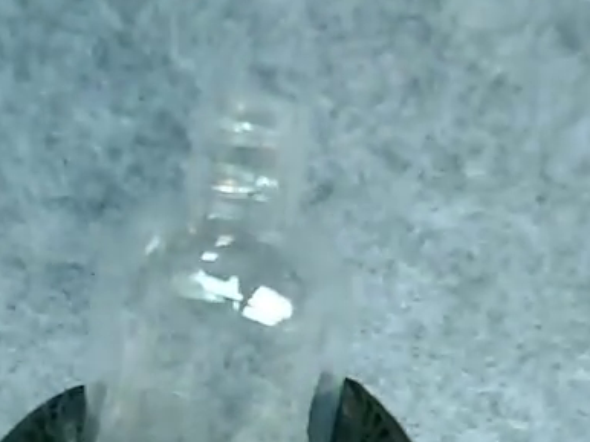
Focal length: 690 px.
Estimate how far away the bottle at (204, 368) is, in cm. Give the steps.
Real size ≈ 4.1 cm
Edges: (107, 362), (328, 377)
Size in the image = sqrt((328 - 107)^2 + (377 - 362)^2) = 222 px
Depth = focal length * real size / size in the image = 690 * 4.1 / 222 = 12.7 cm
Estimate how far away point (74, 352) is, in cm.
13.6
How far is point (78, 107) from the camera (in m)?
0.117
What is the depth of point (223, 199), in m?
0.116
